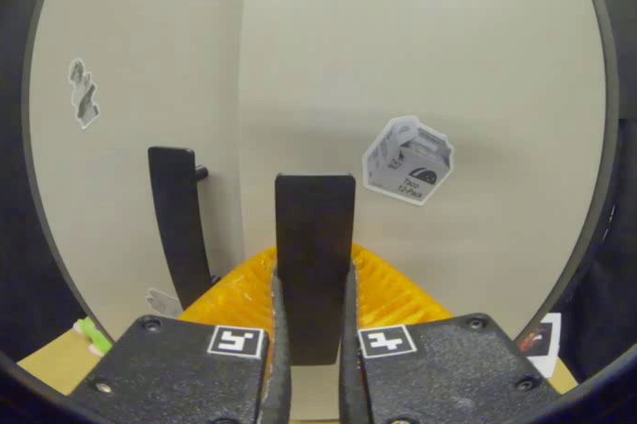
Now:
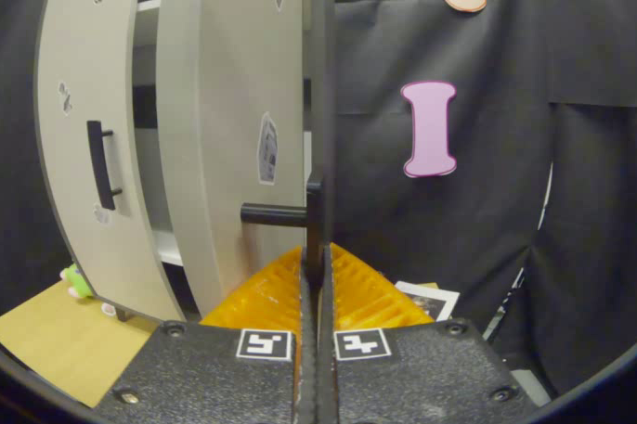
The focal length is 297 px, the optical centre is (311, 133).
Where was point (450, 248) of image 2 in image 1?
hidden
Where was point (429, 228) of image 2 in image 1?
hidden
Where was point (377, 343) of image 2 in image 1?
on the gripper
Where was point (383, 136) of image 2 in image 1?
hidden
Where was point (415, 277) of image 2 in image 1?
hidden
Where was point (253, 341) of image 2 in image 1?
on the gripper
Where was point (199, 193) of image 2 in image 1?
moved
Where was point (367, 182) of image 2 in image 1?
hidden
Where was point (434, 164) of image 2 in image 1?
hidden
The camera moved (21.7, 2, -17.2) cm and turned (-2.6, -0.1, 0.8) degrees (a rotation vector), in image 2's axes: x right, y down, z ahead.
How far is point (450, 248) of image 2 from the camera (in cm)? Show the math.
In image 1: hidden, so can't triangulate
Estimated depth ≈ 86.3 cm
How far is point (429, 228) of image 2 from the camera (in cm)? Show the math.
In image 1: hidden, so can't triangulate
Estimated depth ≈ 86.2 cm
